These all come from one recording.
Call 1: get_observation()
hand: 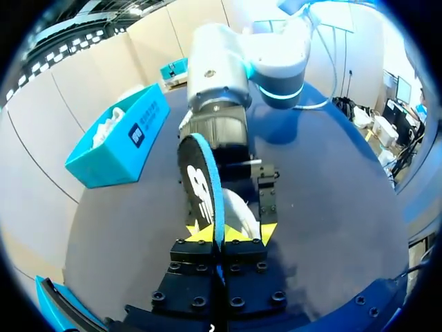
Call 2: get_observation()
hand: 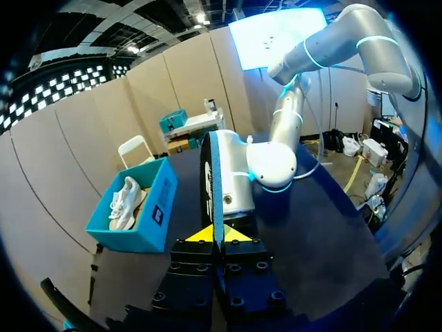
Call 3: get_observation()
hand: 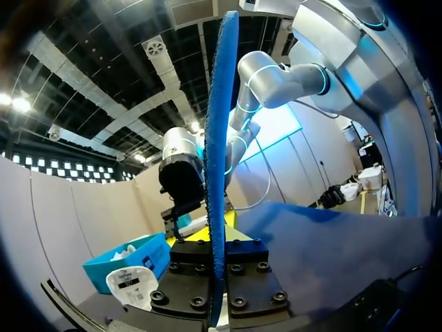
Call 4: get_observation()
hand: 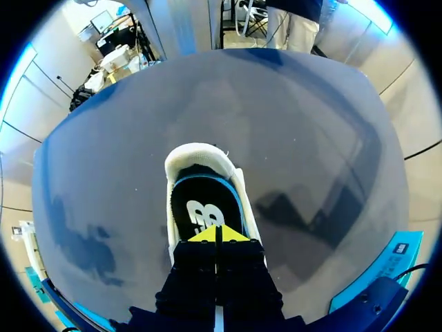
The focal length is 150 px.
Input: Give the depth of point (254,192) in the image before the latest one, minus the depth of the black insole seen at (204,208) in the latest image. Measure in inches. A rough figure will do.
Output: 76
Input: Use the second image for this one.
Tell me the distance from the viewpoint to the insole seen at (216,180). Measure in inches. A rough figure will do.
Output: 4
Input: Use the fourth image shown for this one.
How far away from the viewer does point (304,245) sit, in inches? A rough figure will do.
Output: 7
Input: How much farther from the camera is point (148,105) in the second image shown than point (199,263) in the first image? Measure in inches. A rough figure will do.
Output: 79
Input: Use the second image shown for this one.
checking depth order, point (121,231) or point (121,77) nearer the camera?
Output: point (121,231)
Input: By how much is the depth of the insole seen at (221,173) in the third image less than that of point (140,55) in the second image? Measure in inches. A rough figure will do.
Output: 183
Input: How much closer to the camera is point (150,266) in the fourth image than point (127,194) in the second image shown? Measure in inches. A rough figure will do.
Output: 13
